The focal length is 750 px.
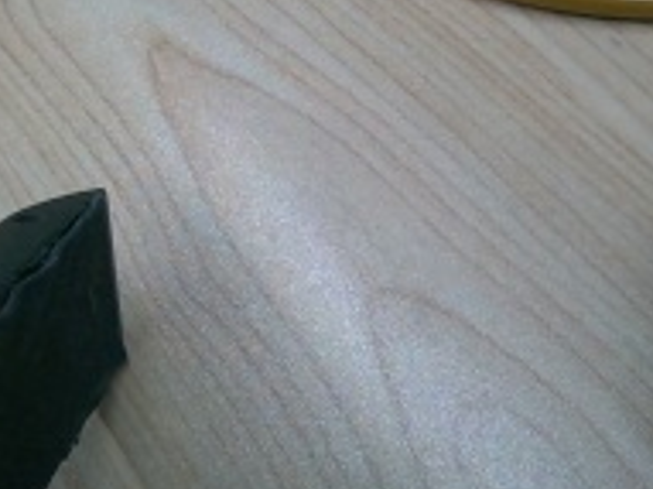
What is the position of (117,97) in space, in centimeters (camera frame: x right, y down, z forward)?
(-3.3, -2.4, 11.8)

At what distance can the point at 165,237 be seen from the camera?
0.11 m

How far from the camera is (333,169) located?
11.2 centimetres

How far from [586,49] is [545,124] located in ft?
0.06

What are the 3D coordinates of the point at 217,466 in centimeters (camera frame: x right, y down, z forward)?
(-1.3, 2.7, 9.6)

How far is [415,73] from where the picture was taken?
0.388ft

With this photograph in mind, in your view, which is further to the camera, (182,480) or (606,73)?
(606,73)

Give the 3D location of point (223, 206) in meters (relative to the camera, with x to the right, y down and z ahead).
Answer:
(-0.015, -0.006, 0.110)

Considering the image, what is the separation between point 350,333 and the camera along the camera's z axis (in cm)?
10.2

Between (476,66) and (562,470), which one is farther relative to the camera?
(476,66)

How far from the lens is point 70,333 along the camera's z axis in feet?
0.26

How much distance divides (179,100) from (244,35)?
0.053ft

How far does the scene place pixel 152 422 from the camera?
0.10 meters

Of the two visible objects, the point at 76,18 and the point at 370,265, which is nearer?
the point at 370,265

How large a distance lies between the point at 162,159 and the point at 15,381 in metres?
0.05

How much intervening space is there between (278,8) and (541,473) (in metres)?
0.08

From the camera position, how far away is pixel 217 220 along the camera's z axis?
0.359ft

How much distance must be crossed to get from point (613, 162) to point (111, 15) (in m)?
0.09

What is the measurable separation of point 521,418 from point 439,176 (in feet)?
0.12

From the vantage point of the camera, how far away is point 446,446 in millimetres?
95

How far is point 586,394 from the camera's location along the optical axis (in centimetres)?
9.7
